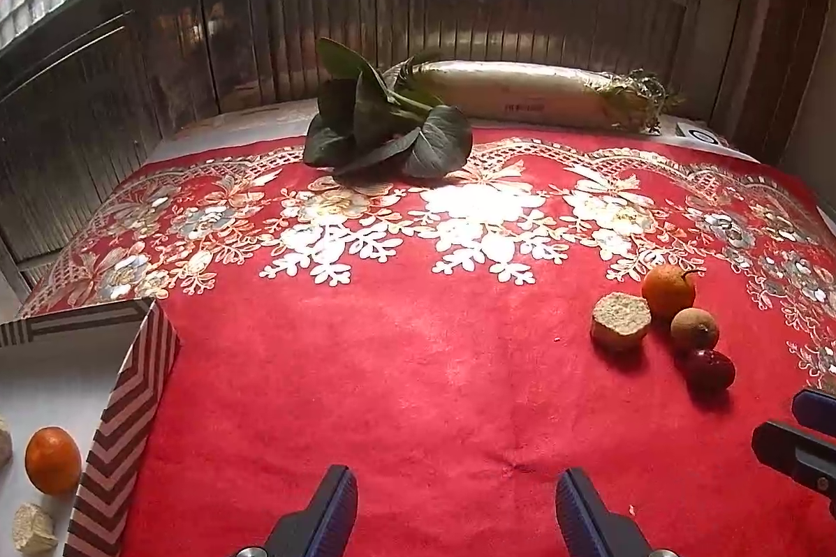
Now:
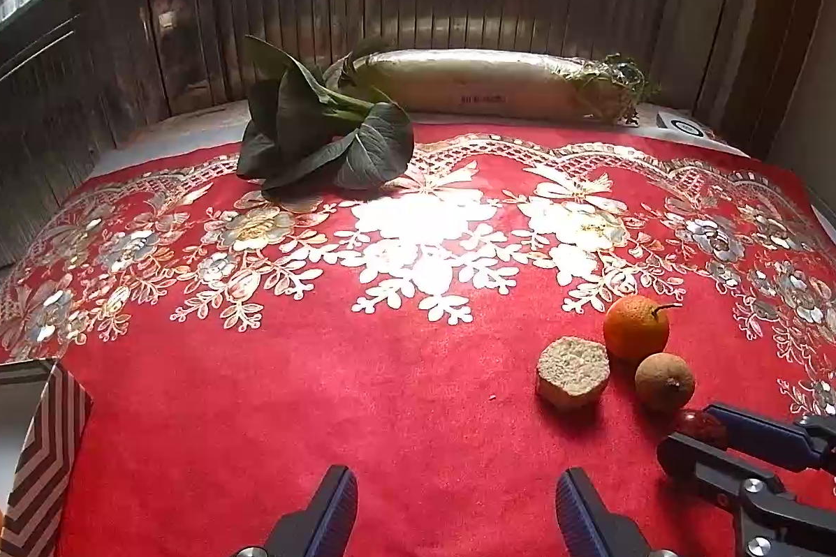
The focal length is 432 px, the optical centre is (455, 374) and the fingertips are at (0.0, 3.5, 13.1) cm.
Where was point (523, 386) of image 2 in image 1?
[581, 331]
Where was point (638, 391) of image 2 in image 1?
[673, 338]
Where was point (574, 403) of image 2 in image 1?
[623, 343]
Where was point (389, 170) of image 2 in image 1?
[452, 163]
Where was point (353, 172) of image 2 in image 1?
[420, 163]
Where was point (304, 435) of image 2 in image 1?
[400, 366]
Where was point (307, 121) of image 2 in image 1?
[376, 118]
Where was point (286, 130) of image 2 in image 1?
[361, 123]
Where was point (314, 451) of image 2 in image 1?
[409, 378]
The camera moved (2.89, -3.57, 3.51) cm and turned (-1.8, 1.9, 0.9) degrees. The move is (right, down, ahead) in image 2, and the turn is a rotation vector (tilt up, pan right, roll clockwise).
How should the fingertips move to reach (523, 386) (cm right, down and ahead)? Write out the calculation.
Match in image 1: (581, 331)
Lens distortion: small
Without the rotation = (581, 331) rotated by (1.8, -1.9, -0.9) degrees = (565, 316)
Parallax in y = 316 - 386 = -70 px
Pixels from centre = 316 - 374 = -58 px
Depth = (focal length * move down - pixels from centre * move ahead) / parallax = (432 * (-3.57) - (-58) * 3.51) / (-70) = (-1542.24 - (-203.58)) / (-70) = -1338.66 / (-70) = 19.1 cm
Right of the camera = (x - centre x) * depth / focal length = (523 - 455) * 19.1 / 432 = 3.0 cm
Down from the camera = (y - centre y) * depth / focal length = (386 - 374) * 19.1 / 432 = 0.5 cm
From the fingertips = (right, down, depth) - fingertips = (3.0, 0.5, 19.1) - (0.0, 3.5, 13.1) = (3.0, -3.0, 6.0) cm
Would closing now pinch that exact spot? no
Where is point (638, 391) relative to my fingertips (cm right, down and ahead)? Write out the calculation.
Match in image 1: (673, 338)
Lens distortion: too large to triangulate
Depth by eye ≈ 17.9 cm
Right of the camera ≈ 8.1 cm
Down from the camera ≈ 0.8 cm
From the fingertips = (right, down, depth) - fingertips = (8.1, 0.8, 17.9) - (0.0, 3.5, 13.1) = (8.1, -2.7, 4.8) cm
Would closing now pinch that exact spot? no
